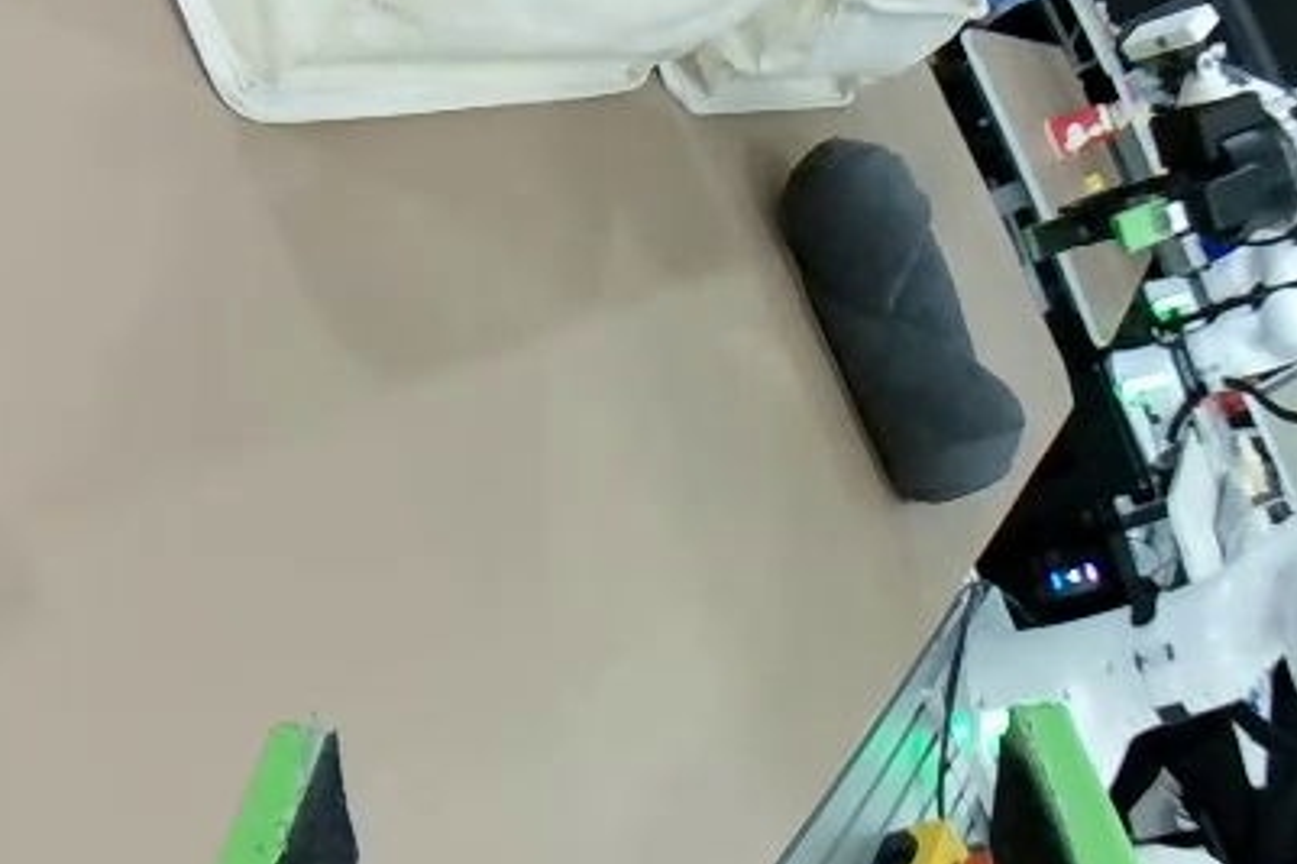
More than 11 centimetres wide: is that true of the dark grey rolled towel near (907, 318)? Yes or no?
no
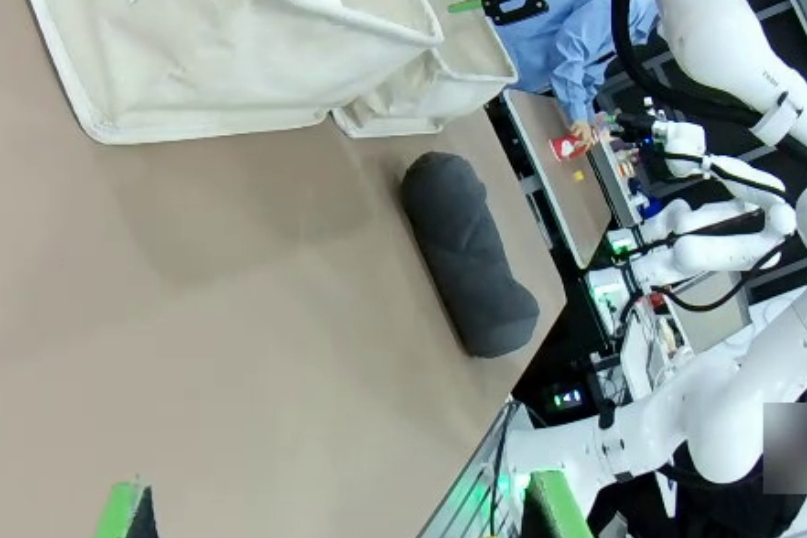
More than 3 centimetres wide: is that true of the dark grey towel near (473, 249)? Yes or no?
yes
